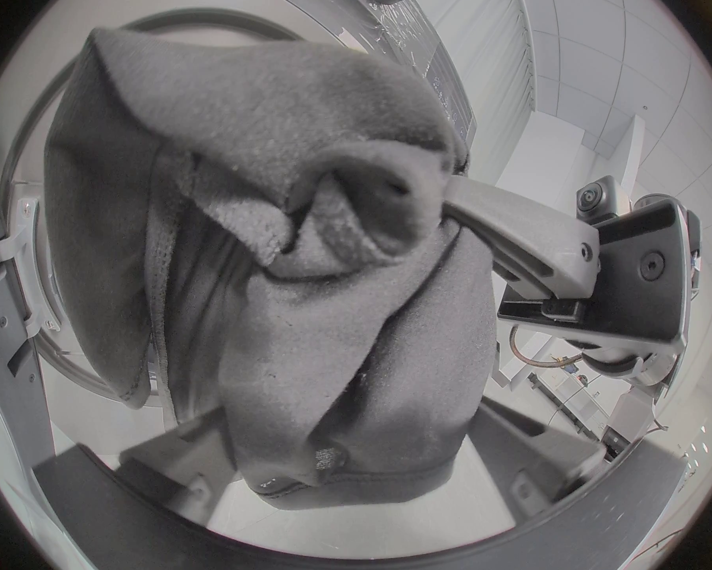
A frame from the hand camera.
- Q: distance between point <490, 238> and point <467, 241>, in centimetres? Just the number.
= 1.1
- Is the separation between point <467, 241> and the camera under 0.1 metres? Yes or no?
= yes
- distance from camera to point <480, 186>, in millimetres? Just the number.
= 60
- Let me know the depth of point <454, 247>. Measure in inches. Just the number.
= 2.5
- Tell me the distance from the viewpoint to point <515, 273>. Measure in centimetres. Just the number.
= 7.5
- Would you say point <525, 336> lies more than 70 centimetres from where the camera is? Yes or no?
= yes
